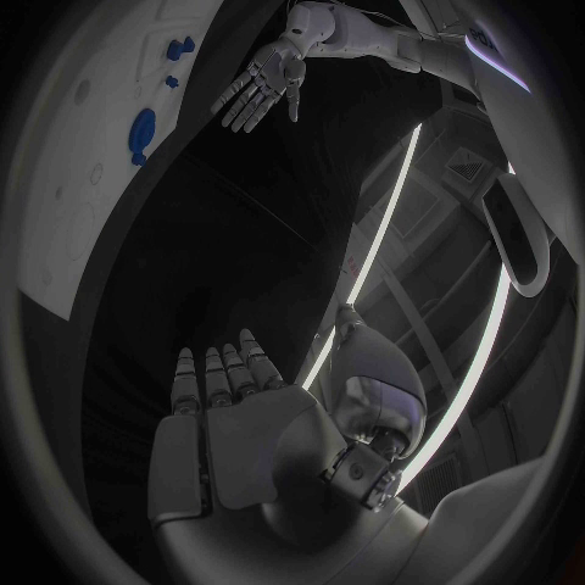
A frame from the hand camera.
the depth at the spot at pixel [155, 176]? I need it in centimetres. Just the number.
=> 28.3
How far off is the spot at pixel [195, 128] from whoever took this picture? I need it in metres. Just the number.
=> 0.375
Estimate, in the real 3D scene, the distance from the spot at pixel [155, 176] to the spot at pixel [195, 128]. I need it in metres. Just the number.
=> 0.217
